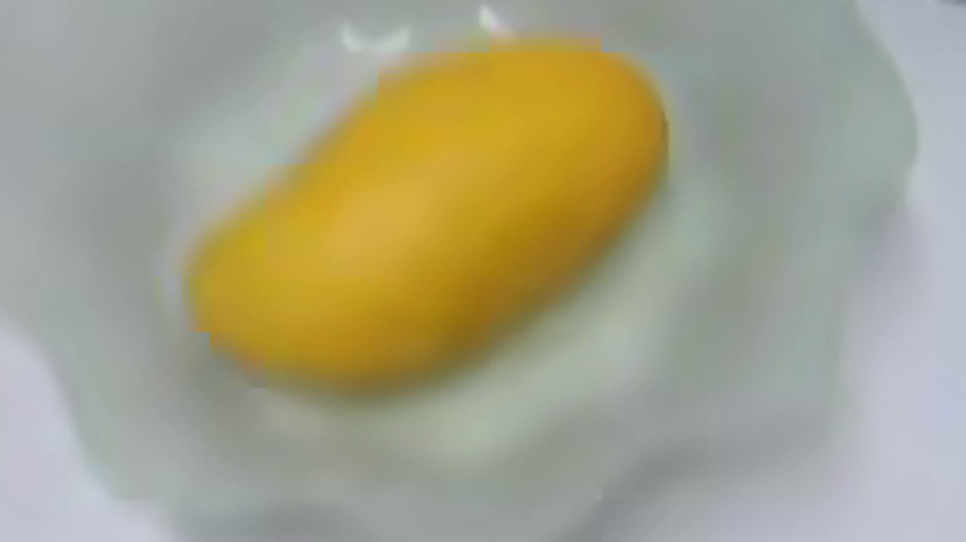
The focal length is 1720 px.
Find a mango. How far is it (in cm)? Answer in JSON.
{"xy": [470, 190], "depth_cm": 37.5}
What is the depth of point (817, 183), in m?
0.387
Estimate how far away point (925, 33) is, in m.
0.452
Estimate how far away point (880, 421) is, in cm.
40.4
